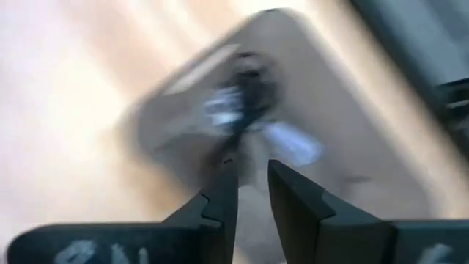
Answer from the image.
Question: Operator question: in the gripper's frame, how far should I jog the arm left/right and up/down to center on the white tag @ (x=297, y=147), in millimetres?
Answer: Right: 51 millimetres, down: 40 millimetres.

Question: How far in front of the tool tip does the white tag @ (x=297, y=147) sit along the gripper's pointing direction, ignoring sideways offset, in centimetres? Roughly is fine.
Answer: 12 centimetres.

